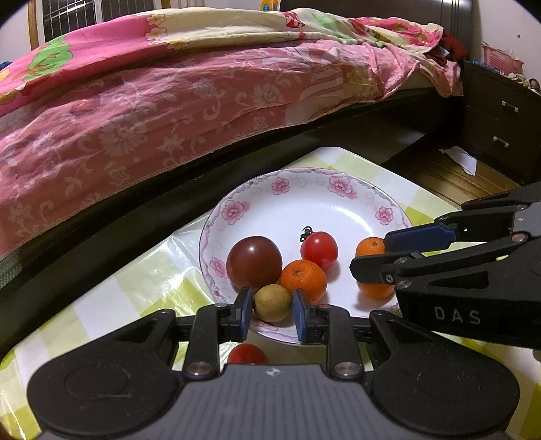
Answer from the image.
**Looking at this photo, what's the depth of the spot at pixel (433, 242)?**
141 mm.

**the spot at pixel (246, 348) further than 370 mm from cam**
No.

**How much is the distance from the spot at pixel (169, 228) to the spot at pixel (337, 34)?**
524 mm.

**How much distance separates the camera from the spot at pixel (214, 227)?**
218 mm.

**please estimate depth for the spot at pixel (169, 228)**
247 mm.

**What's the range from the camera to the spot at pixel (337, 34)?**
406 mm.

**Where along the depth axis is the spot at pixel (407, 40), counting from the camera?**
731 mm.

